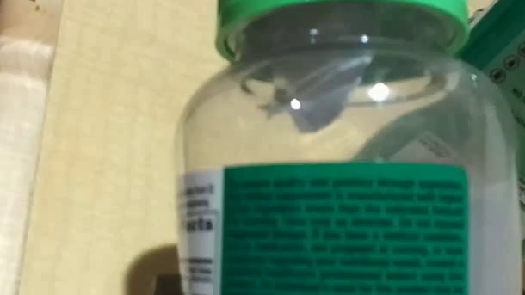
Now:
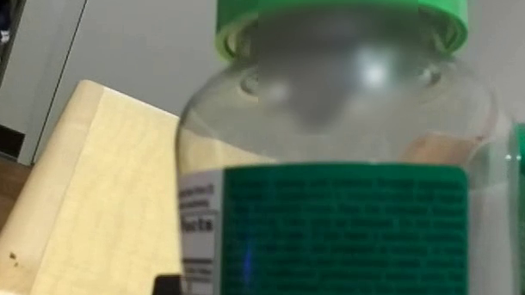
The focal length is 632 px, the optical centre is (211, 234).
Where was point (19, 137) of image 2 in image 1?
out of view
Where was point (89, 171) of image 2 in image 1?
out of view
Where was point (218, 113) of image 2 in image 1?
moved
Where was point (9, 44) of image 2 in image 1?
out of view
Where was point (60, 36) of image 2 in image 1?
out of view
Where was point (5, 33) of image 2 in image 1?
out of view
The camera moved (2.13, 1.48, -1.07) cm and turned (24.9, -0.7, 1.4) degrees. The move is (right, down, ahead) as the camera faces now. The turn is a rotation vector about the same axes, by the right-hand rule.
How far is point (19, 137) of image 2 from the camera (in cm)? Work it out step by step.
Same point in image 1: out of view, so can't triangulate
Depth: about 226.6 cm
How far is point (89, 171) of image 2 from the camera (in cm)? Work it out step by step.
Same point in image 1: out of view, so can't triangulate
Depth: about 44.7 cm
